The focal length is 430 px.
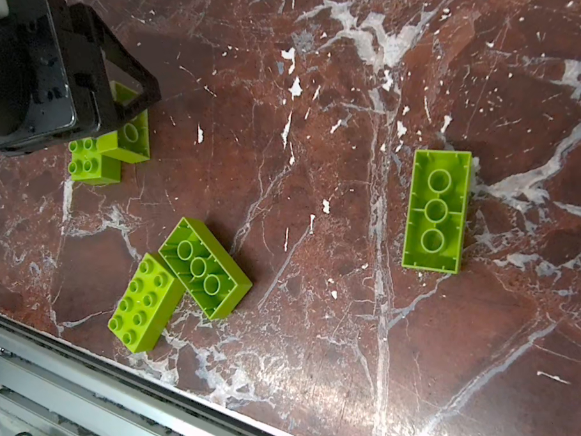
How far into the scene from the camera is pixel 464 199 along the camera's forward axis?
230mm

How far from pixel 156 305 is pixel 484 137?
0.811 ft

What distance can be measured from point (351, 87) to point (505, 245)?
0.139m

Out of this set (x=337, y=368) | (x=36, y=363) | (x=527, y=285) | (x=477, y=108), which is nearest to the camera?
(x=527, y=285)

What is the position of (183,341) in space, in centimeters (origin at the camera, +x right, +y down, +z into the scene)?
(-7.8, 8.8, 33.4)

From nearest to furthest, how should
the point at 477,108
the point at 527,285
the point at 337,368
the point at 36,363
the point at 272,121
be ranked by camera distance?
1. the point at 527,285
2. the point at 477,108
3. the point at 337,368
4. the point at 272,121
5. the point at 36,363

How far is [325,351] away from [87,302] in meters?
0.217

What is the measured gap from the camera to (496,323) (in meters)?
0.235

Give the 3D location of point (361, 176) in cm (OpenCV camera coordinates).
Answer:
(4.8, -2.5, 28.4)

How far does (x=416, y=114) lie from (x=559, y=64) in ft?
0.277

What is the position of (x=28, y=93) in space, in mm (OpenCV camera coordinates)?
(-137, -61, 261)

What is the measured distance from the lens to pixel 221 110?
1.120ft

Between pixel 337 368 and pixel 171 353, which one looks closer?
pixel 337 368

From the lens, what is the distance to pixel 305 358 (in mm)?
287

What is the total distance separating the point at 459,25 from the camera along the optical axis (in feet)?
0.871

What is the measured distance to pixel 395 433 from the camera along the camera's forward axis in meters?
0.254

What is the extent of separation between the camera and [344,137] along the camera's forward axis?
0.962 ft

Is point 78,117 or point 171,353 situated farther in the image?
point 171,353

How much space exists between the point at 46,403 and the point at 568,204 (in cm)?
43.1

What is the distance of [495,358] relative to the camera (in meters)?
0.233

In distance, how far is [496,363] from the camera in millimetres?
232

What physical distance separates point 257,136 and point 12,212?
0.259 metres

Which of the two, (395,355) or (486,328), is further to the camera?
(395,355)
